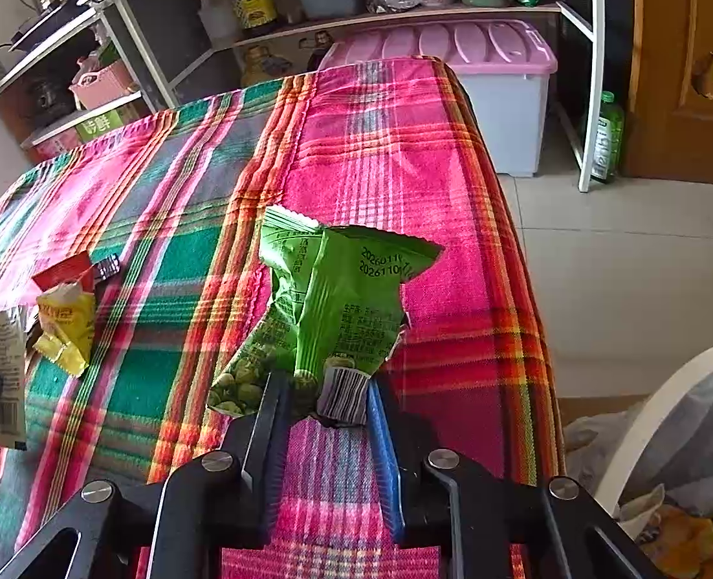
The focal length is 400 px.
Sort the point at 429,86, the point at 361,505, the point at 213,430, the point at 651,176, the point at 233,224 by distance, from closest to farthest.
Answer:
the point at 361,505 → the point at 213,430 → the point at 233,224 → the point at 429,86 → the point at 651,176

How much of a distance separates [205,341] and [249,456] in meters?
0.09

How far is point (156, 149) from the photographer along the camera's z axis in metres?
0.31

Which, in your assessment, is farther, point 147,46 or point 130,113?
point 130,113

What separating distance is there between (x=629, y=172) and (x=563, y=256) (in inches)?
14.73

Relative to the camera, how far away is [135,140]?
33.6cm

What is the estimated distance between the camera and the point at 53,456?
0.456ft

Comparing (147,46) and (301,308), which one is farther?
(147,46)

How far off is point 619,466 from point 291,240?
0.523ft

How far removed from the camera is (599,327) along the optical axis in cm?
65.9

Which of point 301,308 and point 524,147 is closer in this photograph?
point 301,308

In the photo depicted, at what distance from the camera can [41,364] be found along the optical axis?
7.00 inches

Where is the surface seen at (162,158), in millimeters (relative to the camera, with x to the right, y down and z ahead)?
(-160, -109, 290)

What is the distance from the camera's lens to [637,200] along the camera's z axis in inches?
31.88

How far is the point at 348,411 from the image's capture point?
0.385 ft

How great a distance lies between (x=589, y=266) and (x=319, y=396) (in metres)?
0.81

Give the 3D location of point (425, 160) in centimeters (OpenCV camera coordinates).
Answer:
(3.8, -7.0, 20.7)

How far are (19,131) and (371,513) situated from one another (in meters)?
1.60

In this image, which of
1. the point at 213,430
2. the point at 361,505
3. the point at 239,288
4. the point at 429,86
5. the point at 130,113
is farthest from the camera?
the point at 130,113

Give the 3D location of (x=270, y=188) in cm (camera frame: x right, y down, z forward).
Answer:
(-4.9, -5.7, 21.8)

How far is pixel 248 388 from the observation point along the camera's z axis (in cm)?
12.3

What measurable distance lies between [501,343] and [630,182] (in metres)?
1.04

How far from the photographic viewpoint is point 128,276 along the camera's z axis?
204mm
